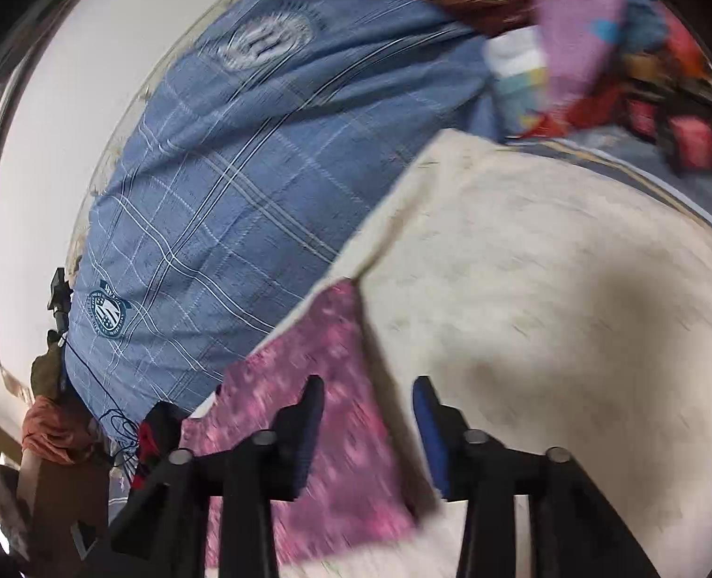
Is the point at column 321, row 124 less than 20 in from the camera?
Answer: Yes.
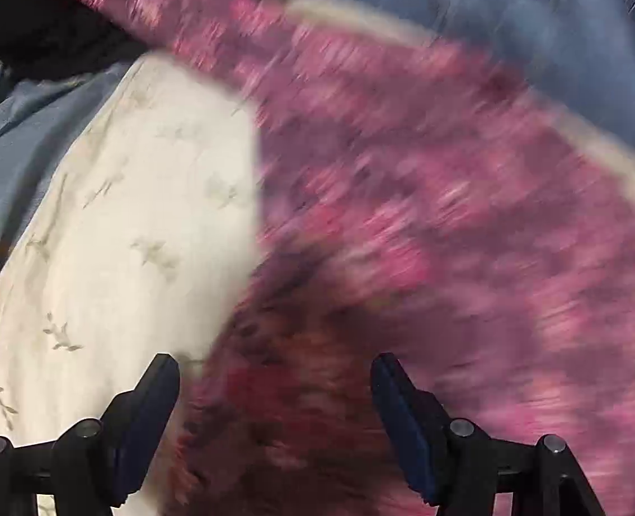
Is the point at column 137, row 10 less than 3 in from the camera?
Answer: No.
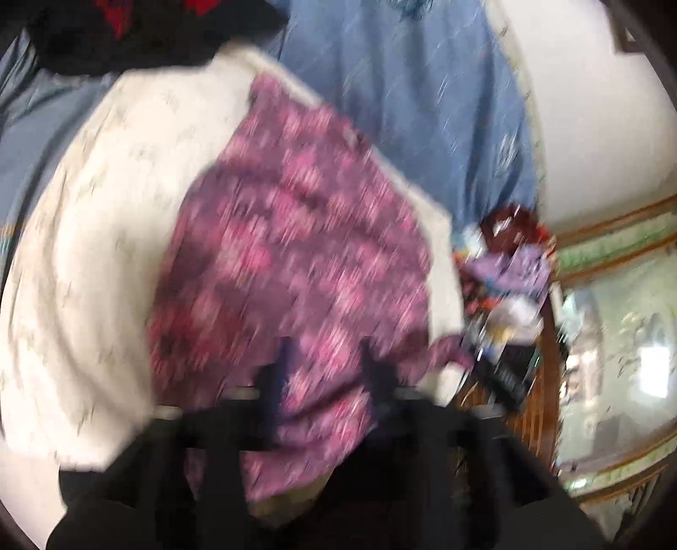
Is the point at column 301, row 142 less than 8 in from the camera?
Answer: No.
